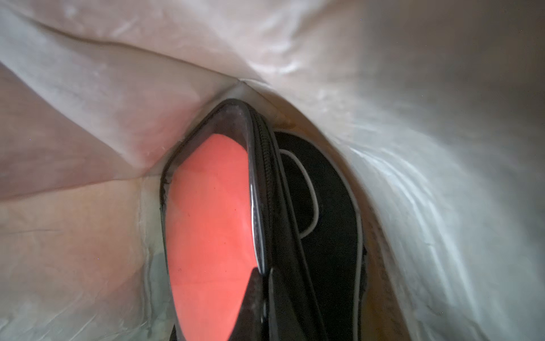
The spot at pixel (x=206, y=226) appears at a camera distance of 143 mm.
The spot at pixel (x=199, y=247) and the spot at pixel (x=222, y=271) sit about 33 mm from each other.
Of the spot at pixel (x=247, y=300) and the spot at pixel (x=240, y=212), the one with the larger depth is the spot at pixel (x=240, y=212).
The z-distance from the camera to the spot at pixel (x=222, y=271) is 126 mm.
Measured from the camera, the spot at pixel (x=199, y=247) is 149 mm away.
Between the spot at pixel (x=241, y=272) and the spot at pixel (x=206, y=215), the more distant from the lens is the spot at pixel (x=206, y=215).
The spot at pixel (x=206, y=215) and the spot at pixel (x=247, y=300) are 80 mm apart.
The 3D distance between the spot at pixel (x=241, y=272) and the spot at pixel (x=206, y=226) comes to 46 mm.
